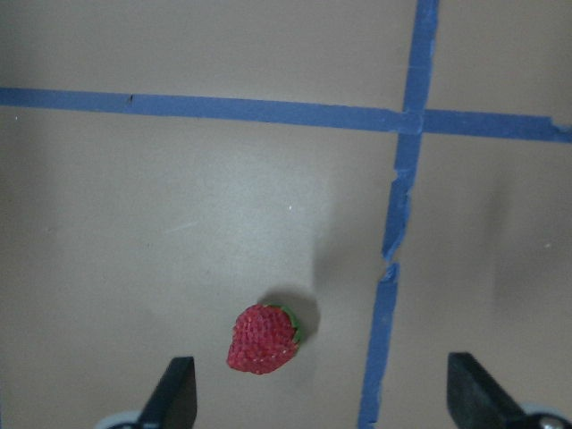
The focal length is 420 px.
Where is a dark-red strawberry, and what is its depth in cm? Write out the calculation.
Pixel: (264, 332)
Opposite edges: (258, 373), (272, 305)
Size in pixels = sqrt((272 - 258)^2 + (373 - 305)^2) = 69 px
True size: about 3.1 cm
Depth = focal length * true size / size in pixels = 420 * 3.1 / 69 = 18.9 cm
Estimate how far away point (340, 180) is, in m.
0.190
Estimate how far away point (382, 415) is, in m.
0.205
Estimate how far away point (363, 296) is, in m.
0.197
